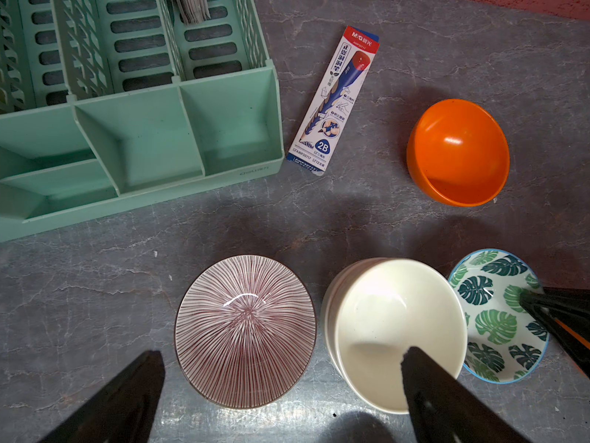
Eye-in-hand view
pixel (542, 262) depth: 34 centimetres.
depth at pixel (570, 385): 33 centimetres.
measured depth of pixel (431, 311): 23 centimetres.
closer: pixel (238, 79) or pixel (142, 306): Pixel (238, 79).
point-to-point distance pixel (142, 306)–pixel (110, 169): 13 centimetres.
